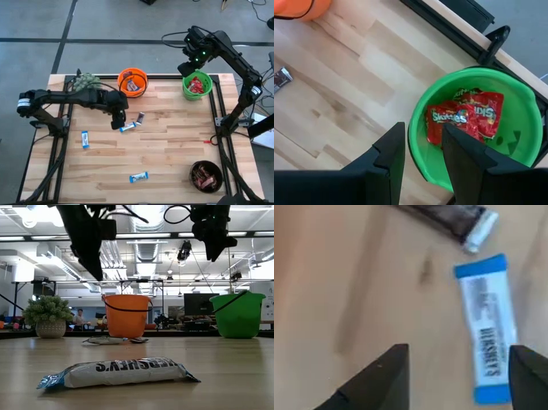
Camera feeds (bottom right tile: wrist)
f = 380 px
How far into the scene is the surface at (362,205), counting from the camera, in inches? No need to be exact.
10 in from the camera.

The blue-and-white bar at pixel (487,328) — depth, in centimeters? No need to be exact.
The depth is 24 cm.

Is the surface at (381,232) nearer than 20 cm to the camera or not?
no

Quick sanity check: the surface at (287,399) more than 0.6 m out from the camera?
no

